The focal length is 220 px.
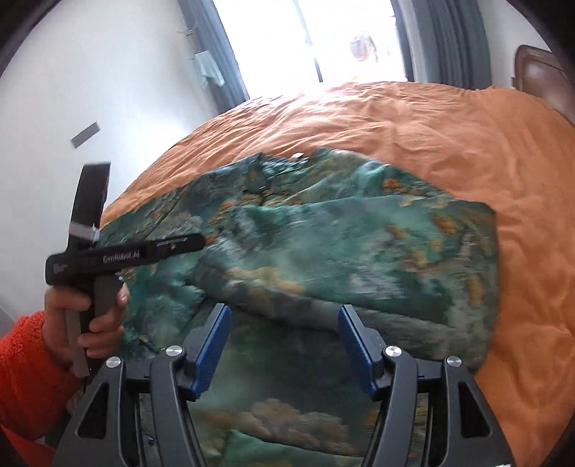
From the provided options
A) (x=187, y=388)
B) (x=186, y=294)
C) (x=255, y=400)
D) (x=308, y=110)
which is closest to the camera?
(x=187, y=388)

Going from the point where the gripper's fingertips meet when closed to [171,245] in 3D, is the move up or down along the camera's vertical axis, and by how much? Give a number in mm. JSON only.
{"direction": "up", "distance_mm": 37}

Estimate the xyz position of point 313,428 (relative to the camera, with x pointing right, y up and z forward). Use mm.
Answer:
(21, -126, 114)

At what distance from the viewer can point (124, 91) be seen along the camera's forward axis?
1.075 m

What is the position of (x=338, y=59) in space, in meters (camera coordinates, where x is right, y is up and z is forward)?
(0.594, 2.015, 1.709)

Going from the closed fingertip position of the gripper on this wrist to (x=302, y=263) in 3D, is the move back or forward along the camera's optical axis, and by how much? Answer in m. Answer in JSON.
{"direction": "forward", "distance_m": 0.096}

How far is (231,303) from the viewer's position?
0.212 meters

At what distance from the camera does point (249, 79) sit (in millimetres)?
2030

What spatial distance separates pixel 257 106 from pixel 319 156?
806mm

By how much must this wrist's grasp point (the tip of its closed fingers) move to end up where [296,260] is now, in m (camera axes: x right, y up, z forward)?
(0.012, 0.021, 0.101)

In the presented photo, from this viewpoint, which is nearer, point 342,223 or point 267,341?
point 267,341

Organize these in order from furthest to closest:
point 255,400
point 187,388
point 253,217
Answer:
point 253,217 → point 255,400 → point 187,388

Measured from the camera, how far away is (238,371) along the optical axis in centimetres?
15.5

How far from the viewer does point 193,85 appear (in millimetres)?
1675

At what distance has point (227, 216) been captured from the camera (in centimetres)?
33.0

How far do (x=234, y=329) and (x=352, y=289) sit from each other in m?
0.112

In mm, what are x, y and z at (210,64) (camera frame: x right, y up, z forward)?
(-710, 1767, 1527)

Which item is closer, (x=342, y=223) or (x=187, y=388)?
(x=187, y=388)

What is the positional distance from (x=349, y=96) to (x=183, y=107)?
1.723m

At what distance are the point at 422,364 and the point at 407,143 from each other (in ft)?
1.497

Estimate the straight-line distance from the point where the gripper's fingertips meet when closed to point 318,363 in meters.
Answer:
0.062

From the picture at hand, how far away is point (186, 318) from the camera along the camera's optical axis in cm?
20.9

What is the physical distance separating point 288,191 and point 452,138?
1.404ft

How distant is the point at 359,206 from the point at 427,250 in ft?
0.336

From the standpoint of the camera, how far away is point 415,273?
0.174m

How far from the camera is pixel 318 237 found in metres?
0.245
